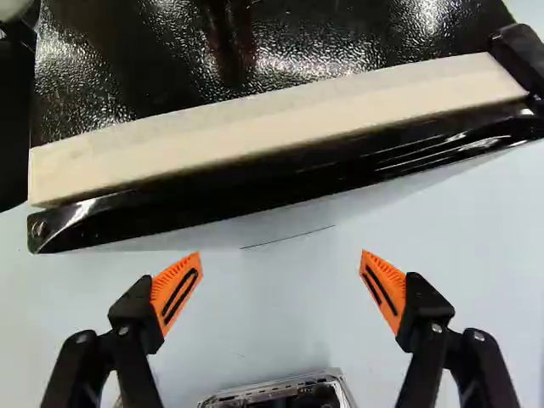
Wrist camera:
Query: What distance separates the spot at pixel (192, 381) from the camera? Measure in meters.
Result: About 0.821 m.
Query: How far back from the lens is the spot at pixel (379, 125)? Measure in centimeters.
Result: About 16.4 cm.
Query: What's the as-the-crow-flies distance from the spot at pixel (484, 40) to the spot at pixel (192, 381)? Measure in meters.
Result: About 1.200 m.
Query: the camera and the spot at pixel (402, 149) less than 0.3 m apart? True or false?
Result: True.
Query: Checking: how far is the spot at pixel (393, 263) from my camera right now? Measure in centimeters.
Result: About 92.9 cm.
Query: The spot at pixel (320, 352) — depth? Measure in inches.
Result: About 33.7 in.
